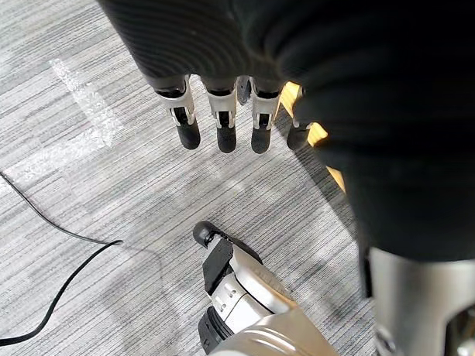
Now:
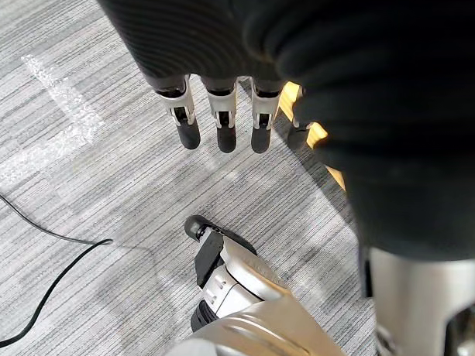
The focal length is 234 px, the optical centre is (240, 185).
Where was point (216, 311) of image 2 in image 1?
[225, 319]
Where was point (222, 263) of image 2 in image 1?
[231, 271]
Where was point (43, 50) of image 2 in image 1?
[70, 56]
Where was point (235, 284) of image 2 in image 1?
[244, 294]
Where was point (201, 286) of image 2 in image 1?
[209, 293]
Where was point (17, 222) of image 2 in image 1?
[32, 218]
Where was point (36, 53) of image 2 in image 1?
[63, 57]
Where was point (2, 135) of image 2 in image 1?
[25, 133]
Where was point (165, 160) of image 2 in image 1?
[179, 166]
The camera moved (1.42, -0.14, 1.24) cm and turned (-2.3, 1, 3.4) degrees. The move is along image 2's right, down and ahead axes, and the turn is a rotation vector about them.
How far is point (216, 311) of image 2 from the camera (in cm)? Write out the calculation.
Same point in image 1: (225, 319)
Lens distortion: small
With the camera's turn undone = (225, 319) rotated by (2.3, -1, -3.4) degrees = (229, 308)
Shift in x = 229 - 216 = 13 px
Pixels from centre = 229 - 240 = -11 px
Depth = (focal length * move right - pixels from centre * move ahead) / shift = (234 * 1.42 - (-11) * 1.24) / 13 = (332.28 - (-13.64)) / 13 = 345.92 / 13 = 26.6 cm
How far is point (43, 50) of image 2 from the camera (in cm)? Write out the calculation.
Same point in image 1: (70, 56)
Lens distortion: small
With the camera's turn undone = (70, 56) rotated by (2.3, -1, -3.4) degrees = (52, 53)
Shift in x = 52 - 43 = 9 px, too small to triangulate
Depth ≈ 58.6 cm
